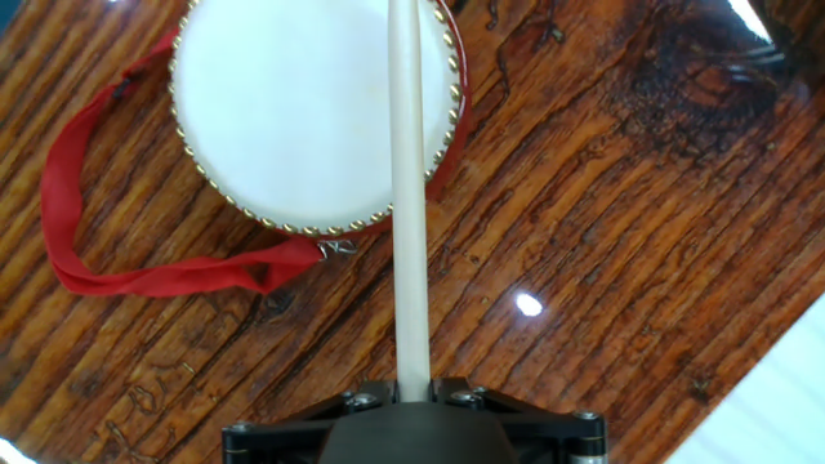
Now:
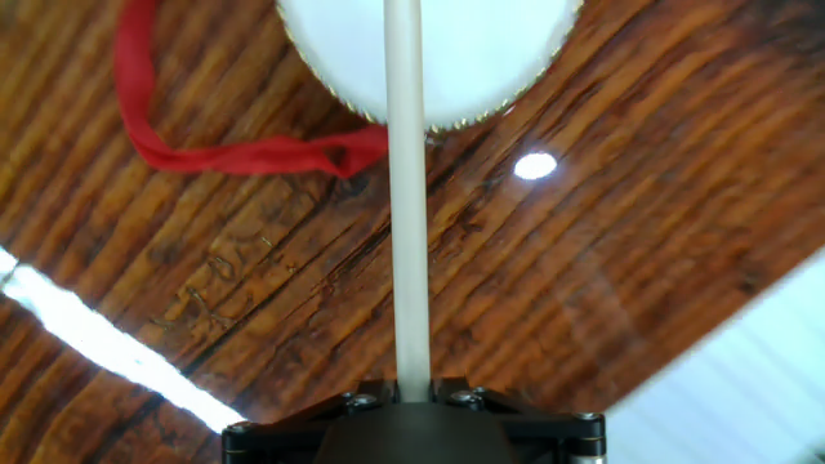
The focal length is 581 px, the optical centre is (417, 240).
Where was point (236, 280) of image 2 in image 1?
[157, 412]
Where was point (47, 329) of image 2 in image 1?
out of view
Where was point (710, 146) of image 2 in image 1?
[627, 246]
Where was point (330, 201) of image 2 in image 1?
[255, 321]
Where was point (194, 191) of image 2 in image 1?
[116, 318]
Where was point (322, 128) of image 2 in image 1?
[243, 248]
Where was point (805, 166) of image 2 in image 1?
[725, 262]
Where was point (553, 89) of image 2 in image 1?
[466, 199]
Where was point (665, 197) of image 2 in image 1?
[592, 300]
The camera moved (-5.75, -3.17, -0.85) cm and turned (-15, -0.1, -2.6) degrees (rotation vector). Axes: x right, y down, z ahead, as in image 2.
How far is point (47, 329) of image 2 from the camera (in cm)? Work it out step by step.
In image 1: out of view, so can't triangulate
Depth: about 53.7 cm
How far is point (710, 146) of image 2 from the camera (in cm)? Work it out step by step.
In image 1: (627, 246)
Lens distortion: small
Corrected for the turn = (627, 246) rotated by (15, 0.1, 2.6) degrees = (638, 101)
Disparity in x = 638 - 710 = -72 px
Pixels from centre = 638 - 417 = 221 px
Depth = (focal length * move right - pixels from centre * move ahead) / disparity = (581 * (-5.75) - 221 * (-0.85)) / (-72) = (-3340.75 - (-187.85)) / (-72) = -3152.9 / (-72) = 43.8 cm
